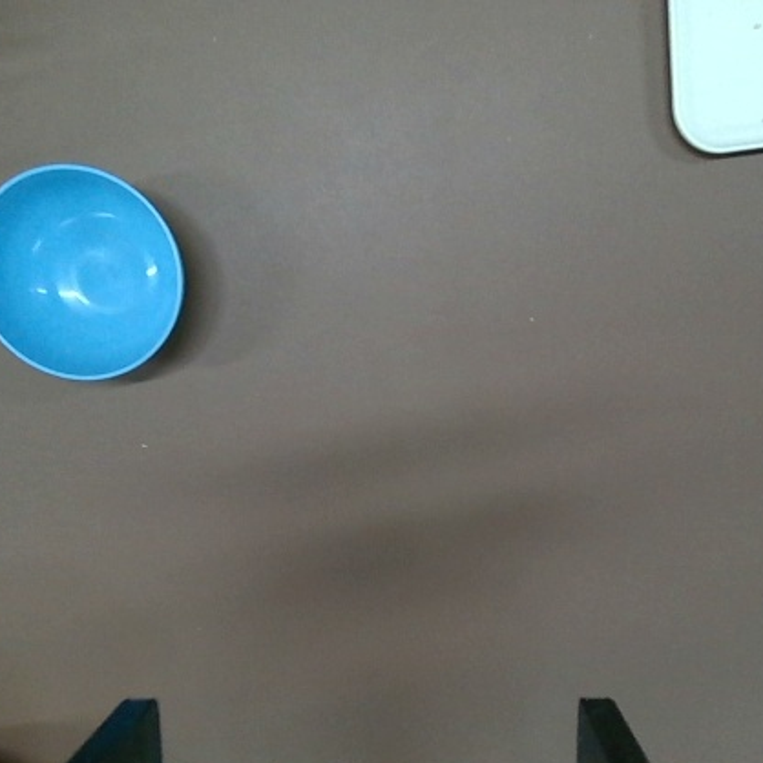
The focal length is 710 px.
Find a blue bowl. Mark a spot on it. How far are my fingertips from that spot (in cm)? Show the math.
Where the fingertips would meet: pixel (371, 713), depth ≈ 16.4 cm
Blue bowl: pixel (75, 269), depth ≈ 49.3 cm
Forward = object depth - fingertip depth = 49.3 - 16.4 = 32.9 cm
Right of the fingertips ≈ -22.8 cm
Down from the fingertips ≈ -18.6 cm
Total distance = √(forward² + right² + down²) = √(32.9² + (-22.8)² + (-18.6)²) = 44.1 cm
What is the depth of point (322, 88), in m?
0.483
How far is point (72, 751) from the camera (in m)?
0.595
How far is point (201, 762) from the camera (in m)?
0.601
